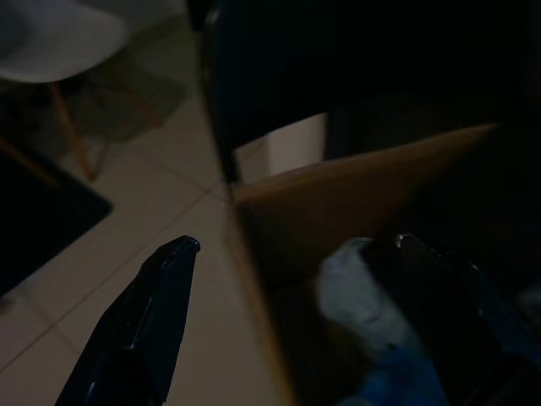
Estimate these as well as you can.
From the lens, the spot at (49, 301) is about 34 in away.
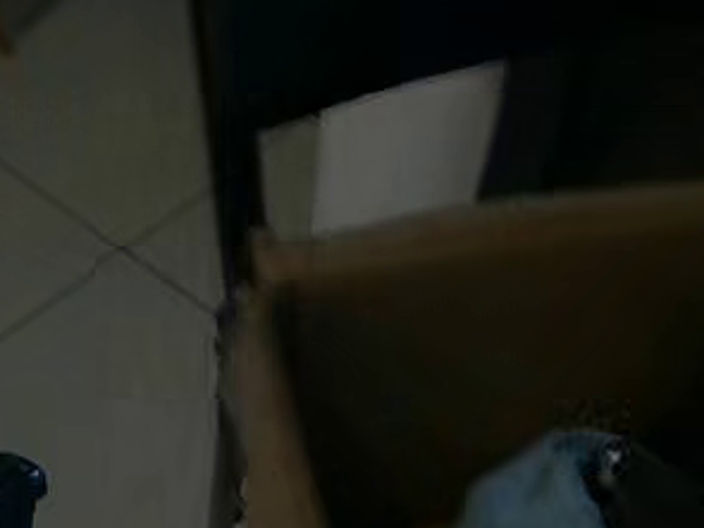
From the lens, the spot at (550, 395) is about 14 in away.
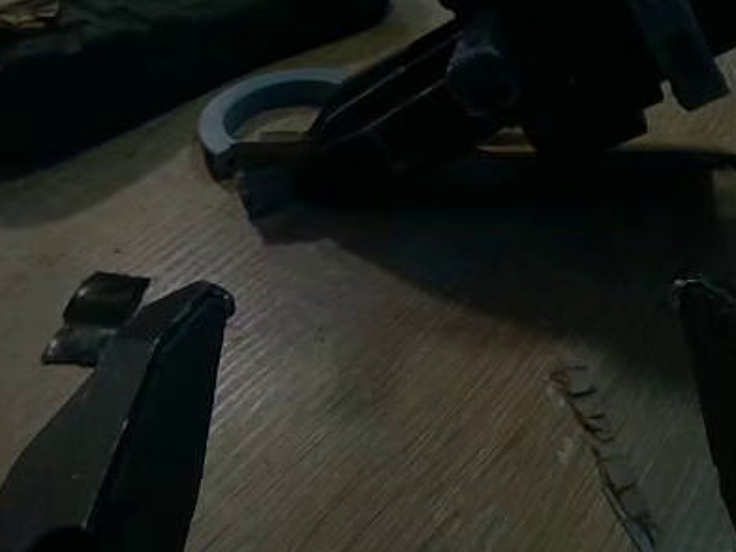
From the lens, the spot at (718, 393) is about 4 in away.
